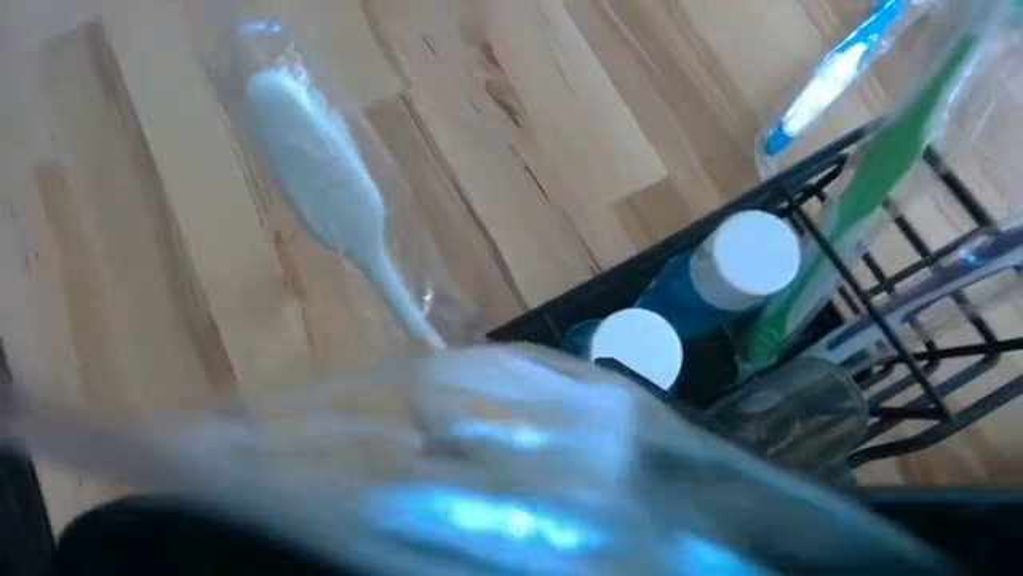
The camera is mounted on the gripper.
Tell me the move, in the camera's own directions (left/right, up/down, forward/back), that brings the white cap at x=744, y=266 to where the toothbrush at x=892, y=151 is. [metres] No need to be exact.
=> right: 0.04, then up: 0.03, then forward: 0.01
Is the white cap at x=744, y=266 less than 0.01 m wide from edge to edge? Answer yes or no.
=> no
